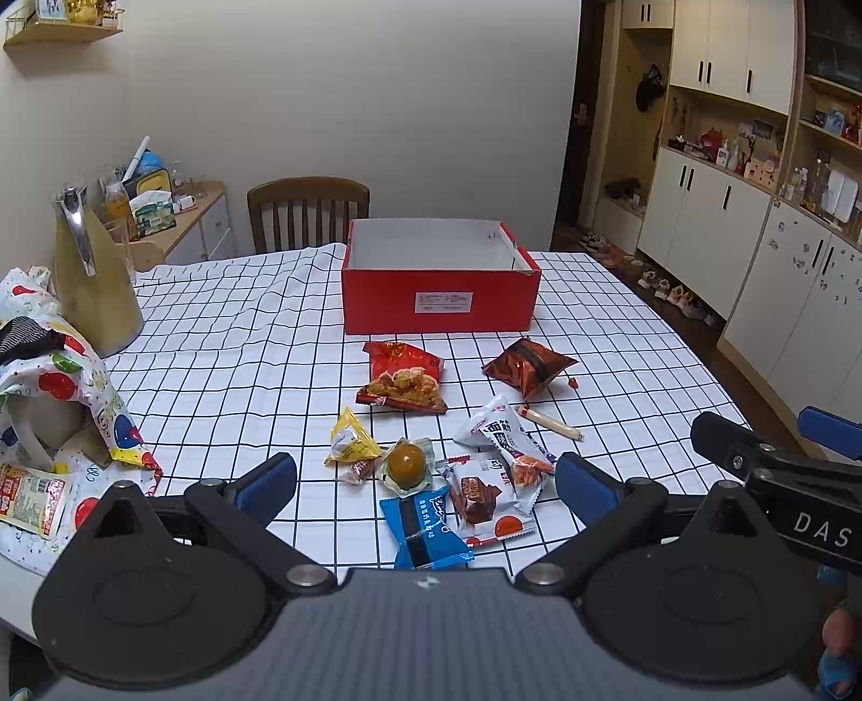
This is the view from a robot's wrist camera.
Can you tell how far the gold jug located at <91, 278> is from the camera?
(a) 262 mm
(b) 434 mm
(c) 720 mm
(d) 158 mm
b
What's the distance from my viewpoint to the brown egg located at <405, 463>?
(a) 673 mm
(b) 377 mm
b
Estimate the camera's range to the yellow packet located at <351, 441>.
(a) 38 mm
(b) 178 mm
(c) 385 mm
(d) 82 mm
c
How much jaw opening does the brown egg located at <405, 463> require?
(a) 146 mm
(b) 77 mm
(c) 277 mm
(d) 41 mm
d
